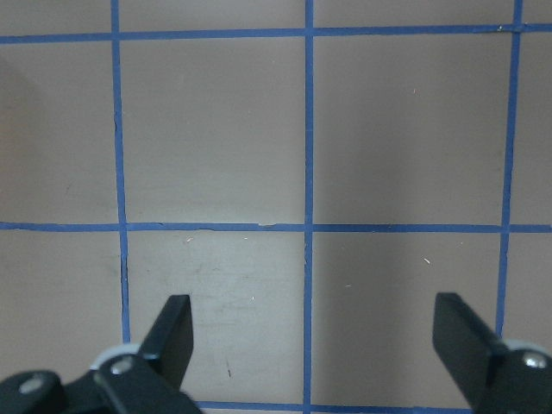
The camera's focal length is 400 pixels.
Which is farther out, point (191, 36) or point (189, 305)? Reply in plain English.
Point (191, 36), by depth.
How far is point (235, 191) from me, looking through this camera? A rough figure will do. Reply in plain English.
Looks like 508 mm.
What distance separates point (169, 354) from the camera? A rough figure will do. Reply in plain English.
It's roughly 116 mm from the lens.
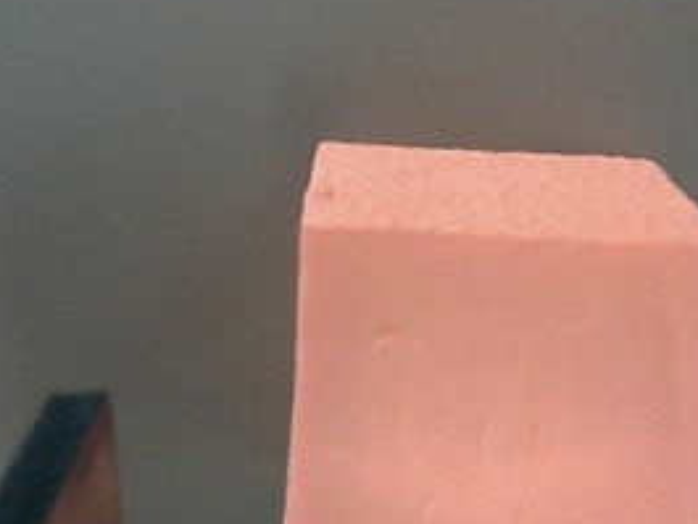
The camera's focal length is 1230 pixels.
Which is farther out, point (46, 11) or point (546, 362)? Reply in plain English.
Point (46, 11), by depth.
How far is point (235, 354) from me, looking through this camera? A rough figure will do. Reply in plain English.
Looks like 224 mm.
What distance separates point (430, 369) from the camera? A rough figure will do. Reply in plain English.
It's roughly 165 mm from the lens.
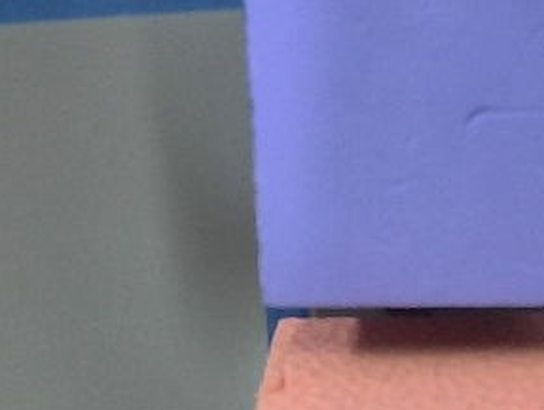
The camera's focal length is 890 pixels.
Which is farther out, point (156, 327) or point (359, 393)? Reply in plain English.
Point (156, 327), by depth.
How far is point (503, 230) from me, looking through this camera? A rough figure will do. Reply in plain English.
Looks like 132 mm.
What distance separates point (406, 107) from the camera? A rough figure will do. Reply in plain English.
It's roughly 134 mm from the lens.
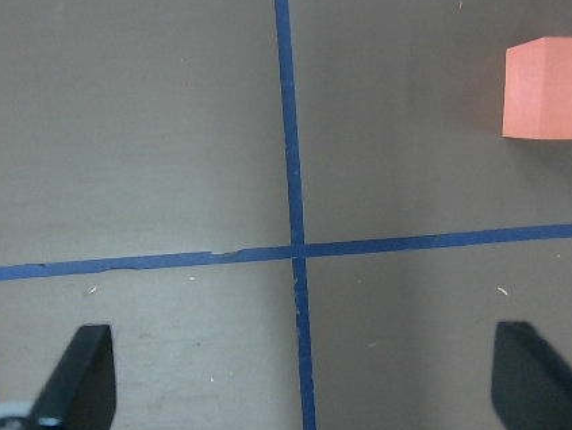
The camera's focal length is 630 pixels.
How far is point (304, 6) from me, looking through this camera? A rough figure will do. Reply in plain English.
Looks like 443 mm.
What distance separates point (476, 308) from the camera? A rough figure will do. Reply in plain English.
It's roughly 474 mm from the lens.
